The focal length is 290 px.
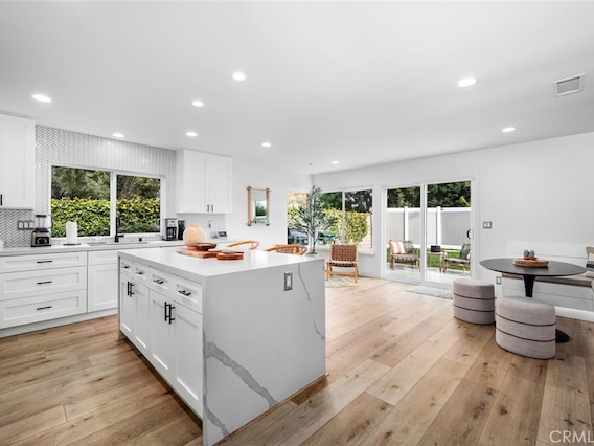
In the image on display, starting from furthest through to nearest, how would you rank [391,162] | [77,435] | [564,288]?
[391,162], [564,288], [77,435]

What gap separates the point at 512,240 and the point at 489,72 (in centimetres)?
324

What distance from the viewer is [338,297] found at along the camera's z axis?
469cm

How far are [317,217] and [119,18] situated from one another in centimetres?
564

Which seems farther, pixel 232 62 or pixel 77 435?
pixel 232 62

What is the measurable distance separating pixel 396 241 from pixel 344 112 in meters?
3.74

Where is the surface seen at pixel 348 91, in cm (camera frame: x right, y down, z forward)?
(50, -126, 275)

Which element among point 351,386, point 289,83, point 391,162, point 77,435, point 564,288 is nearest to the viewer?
point 77,435

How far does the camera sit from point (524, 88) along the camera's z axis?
2.64 metres

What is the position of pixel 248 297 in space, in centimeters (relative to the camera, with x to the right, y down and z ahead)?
(-30, 46, 176)

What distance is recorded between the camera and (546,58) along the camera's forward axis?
215 centimetres

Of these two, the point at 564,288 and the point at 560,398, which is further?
the point at 564,288

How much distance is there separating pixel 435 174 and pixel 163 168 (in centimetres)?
493

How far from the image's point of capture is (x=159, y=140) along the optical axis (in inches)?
176

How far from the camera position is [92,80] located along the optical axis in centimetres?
258

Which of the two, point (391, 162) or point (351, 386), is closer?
point (351, 386)

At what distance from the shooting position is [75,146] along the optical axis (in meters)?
4.12

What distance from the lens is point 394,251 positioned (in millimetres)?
6194

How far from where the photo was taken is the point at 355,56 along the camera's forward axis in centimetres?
216

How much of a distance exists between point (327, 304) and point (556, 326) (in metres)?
2.83

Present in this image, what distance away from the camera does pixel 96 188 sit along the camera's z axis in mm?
4411

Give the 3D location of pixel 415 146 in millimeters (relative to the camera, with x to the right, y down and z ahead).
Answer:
(1929, -1247, 4638)

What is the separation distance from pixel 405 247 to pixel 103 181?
18.5 ft
